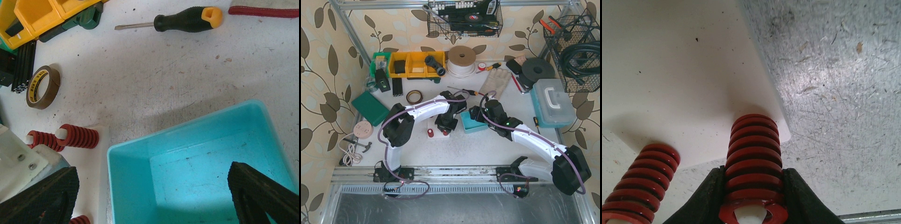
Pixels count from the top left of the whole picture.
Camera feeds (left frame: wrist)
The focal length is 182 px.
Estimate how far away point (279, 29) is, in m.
0.197
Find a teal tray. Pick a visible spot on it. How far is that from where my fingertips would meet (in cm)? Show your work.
Where the fingertips would meet: pixel (149, 173), depth ≈ 9.6 cm
Teal tray: pixel (200, 168), depth ≈ 20.0 cm
Ahead = object depth − fingertip depth = 20.0 − 9.6 = 10.4 cm
Right of the fingertips ≈ 5.8 cm
Down from the fingertips ≈ 3.0 cm
Straight-line distance = √(ahead² + right² + down²) = √(10.4² + 5.8² + 3.0²) = 12.3 cm
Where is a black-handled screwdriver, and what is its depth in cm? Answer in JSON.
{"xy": [187, 18], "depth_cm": 23.5}
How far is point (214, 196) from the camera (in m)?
0.186
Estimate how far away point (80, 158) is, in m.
0.300
